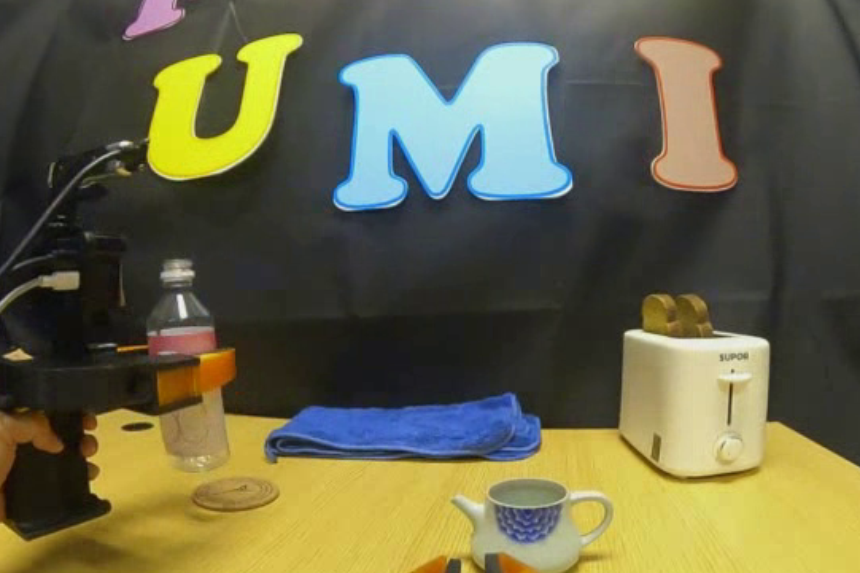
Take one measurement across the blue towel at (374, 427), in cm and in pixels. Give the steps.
True size ~ 34.1 cm
Opposite edges: (277, 428), (539, 427)
Apparent size = sqrt((539 - 277)**2 + (428 - 427)**2) = 262 px
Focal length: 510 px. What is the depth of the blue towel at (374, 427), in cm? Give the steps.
Depth = focal length * true size / apparent size = 510 * 34.1 / 262 = 66.4 cm
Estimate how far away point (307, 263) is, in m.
0.73
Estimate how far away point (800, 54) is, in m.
0.64
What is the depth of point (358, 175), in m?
0.71
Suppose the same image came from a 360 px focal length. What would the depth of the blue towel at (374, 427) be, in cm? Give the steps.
Depth = focal length * true size / apparent size = 360 * 34.1 / 262 = 46.9 cm
